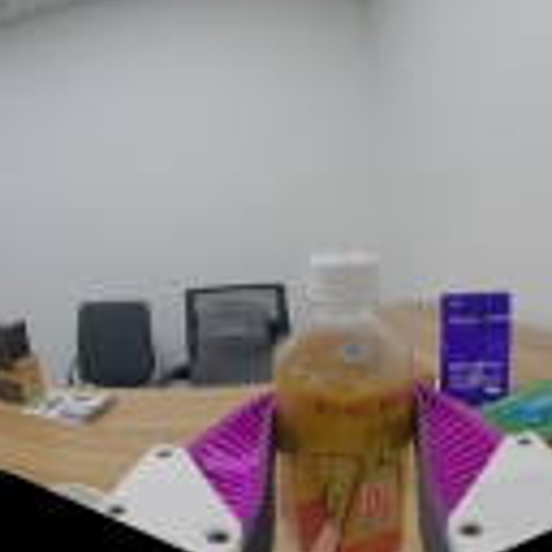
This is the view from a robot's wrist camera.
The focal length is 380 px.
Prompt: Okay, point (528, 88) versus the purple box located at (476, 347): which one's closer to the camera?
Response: The purple box located at (476, 347).

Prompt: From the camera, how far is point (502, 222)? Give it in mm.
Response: Roughly 1012 mm.

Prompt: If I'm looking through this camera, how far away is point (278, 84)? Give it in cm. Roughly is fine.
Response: Roughly 181 cm.

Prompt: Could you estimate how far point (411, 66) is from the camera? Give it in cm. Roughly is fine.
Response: Roughly 146 cm.

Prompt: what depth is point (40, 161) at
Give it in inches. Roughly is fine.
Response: Roughly 65 in.

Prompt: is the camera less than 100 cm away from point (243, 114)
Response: Nope.

